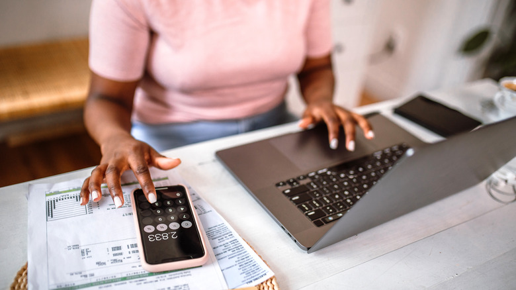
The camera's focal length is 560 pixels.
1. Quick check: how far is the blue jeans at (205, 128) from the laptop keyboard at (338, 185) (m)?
Roughly 0.371m in a straight line.
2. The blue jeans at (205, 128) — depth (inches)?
44.2in.
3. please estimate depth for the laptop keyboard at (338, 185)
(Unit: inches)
I'd say 33.3in.
